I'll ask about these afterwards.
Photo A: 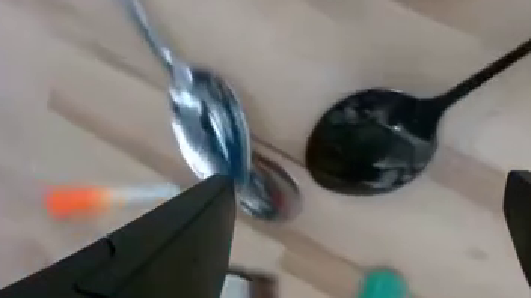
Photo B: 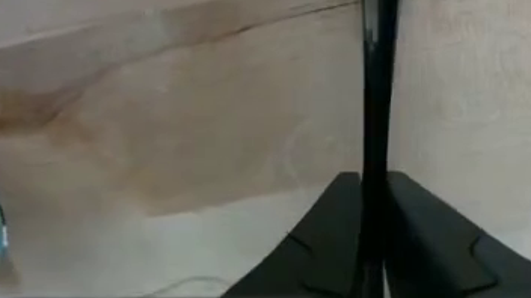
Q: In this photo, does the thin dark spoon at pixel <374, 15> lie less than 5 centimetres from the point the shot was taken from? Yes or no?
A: No.
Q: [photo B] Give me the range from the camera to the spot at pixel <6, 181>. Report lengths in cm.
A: 12.0 centimetres.
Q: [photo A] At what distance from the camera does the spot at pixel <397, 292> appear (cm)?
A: 23.1 centimetres.
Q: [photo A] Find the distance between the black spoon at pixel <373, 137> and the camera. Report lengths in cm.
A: 20.4 centimetres.
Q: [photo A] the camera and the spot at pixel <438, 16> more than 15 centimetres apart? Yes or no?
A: Yes.
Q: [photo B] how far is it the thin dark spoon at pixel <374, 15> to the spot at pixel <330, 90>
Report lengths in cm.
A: 1.8 centimetres.
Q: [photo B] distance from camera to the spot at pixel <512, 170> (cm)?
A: 10.5 centimetres.
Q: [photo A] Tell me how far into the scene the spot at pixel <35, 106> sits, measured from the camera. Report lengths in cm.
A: 29.4 centimetres.
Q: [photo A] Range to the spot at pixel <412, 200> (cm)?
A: 21.8 centimetres.
